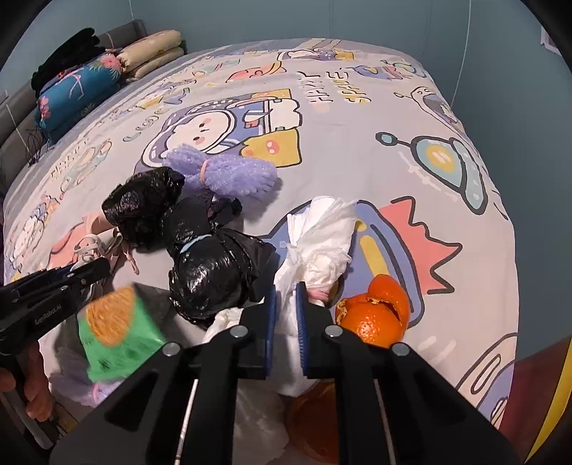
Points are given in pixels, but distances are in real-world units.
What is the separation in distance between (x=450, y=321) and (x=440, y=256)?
0.056 meters

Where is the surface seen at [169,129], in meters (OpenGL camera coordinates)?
(-0.210, 0.187, -0.326)

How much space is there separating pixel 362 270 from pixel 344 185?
0.289ft

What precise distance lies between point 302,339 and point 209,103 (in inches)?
17.26

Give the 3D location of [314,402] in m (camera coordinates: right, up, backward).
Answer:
(0.015, -0.086, -0.086)

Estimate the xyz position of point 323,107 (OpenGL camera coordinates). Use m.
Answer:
(0.059, 0.192, -0.297)

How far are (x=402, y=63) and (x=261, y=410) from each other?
3.061 feet

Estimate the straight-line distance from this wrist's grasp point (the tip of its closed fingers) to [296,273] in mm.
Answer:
13

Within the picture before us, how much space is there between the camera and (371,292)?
0.115m

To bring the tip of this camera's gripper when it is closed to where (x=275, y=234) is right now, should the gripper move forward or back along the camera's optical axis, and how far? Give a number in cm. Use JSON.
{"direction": "forward", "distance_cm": 5.0}

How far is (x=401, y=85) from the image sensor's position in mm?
369

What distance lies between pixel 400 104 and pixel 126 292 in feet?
1.475

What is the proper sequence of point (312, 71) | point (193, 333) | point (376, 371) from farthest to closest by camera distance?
1. point (312, 71)
2. point (193, 333)
3. point (376, 371)

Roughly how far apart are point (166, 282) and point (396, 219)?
20.2 cm

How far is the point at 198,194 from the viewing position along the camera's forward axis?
188 millimetres

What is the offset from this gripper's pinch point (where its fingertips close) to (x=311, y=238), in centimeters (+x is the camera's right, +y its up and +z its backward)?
(1.6, 3.2, -2.0)

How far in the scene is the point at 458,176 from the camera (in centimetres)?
19.9

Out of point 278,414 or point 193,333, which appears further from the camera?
point 193,333

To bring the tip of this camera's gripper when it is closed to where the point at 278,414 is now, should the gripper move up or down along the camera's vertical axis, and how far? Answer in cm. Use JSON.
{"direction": "down", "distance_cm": 7.1}

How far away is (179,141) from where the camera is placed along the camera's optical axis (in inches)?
11.52

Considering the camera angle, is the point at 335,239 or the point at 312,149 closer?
the point at 335,239

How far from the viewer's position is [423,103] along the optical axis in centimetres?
31.6

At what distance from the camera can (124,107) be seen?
53.5 cm

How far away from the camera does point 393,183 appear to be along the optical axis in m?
0.198

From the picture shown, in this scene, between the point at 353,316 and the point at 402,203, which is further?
the point at 402,203

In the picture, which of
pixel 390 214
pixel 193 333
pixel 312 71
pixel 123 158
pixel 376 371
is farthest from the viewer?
pixel 312 71

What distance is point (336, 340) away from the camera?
72mm
